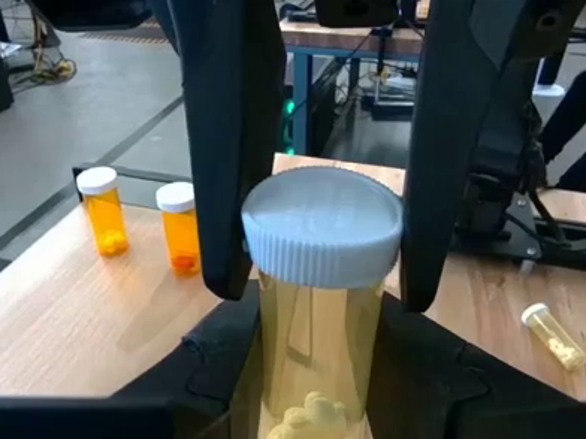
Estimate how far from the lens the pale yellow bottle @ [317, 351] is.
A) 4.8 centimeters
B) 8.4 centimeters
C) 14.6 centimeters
B)
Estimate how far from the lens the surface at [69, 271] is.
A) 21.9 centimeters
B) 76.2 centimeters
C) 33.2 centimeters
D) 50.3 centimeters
C)
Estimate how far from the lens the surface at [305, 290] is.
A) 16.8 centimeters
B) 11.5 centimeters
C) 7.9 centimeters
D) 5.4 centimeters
C)
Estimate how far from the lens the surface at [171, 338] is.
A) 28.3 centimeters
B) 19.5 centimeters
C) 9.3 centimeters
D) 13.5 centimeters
A)
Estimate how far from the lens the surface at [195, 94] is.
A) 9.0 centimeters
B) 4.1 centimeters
A)
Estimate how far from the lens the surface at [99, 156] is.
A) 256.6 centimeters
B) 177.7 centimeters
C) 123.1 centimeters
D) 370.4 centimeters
A)
